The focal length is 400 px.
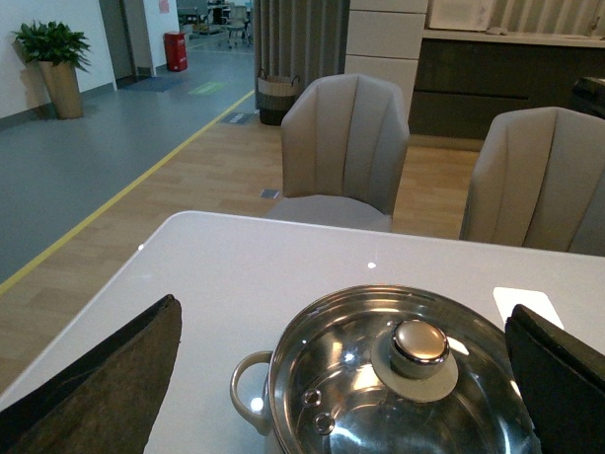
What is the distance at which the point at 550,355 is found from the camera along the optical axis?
0.271 feet

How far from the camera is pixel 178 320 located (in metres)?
0.100

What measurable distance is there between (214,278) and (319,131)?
3.226 ft

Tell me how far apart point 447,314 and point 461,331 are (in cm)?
2.1

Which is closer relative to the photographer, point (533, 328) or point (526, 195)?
point (533, 328)

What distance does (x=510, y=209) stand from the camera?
117.1cm

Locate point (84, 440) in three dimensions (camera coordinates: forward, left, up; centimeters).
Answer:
(6.4, 3.6, -3.5)

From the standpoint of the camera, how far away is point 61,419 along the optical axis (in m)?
0.060

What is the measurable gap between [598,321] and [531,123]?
69.4 centimetres

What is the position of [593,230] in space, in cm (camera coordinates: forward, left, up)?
(112.4, -84.3, -1.0)

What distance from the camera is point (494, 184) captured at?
1.115 meters

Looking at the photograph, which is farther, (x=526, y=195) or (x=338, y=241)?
(x=526, y=195)

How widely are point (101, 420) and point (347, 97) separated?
152.9cm

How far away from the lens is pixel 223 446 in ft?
1.364

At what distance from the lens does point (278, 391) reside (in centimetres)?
33.5

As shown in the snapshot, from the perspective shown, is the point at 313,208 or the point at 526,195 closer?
the point at 526,195

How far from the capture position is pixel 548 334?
0.085 meters
